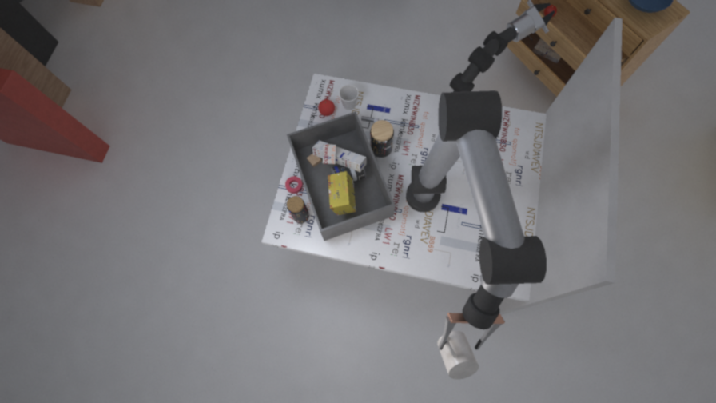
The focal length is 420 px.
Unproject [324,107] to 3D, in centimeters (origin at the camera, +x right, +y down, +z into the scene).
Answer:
(-12.8, -35.4, 159.1)

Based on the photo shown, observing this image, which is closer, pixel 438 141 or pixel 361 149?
pixel 438 141

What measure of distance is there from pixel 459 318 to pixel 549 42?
1.697 metres

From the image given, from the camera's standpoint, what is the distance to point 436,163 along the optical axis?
105.8 centimetres

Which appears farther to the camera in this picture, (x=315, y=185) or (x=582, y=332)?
(x=582, y=332)

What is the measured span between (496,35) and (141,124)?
1950 mm

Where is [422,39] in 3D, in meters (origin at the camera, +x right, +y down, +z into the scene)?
(0.386, -0.972, 2.530)

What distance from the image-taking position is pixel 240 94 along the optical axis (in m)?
2.440

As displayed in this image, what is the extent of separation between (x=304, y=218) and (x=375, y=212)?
10.08 inches

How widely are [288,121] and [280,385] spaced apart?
136.5cm

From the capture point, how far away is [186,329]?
2008 millimetres

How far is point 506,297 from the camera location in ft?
2.756

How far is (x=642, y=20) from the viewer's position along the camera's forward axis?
6.009 ft

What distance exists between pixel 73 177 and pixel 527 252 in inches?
94.85

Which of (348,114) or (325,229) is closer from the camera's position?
(325,229)

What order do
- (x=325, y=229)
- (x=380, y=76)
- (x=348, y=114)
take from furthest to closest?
1. (x=380, y=76)
2. (x=348, y=114)
3. (x=325, y=229)

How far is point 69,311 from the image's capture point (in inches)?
80.88

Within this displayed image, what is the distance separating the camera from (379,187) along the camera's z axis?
1.519 m

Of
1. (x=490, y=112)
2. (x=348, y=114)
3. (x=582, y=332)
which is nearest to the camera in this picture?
(x=490, y=112)

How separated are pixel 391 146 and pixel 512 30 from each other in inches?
23.00

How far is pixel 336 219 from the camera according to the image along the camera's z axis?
1497mm

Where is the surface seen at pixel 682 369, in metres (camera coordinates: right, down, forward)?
(1.452, 0.748, 1.883)

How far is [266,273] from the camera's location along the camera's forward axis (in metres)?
2.086
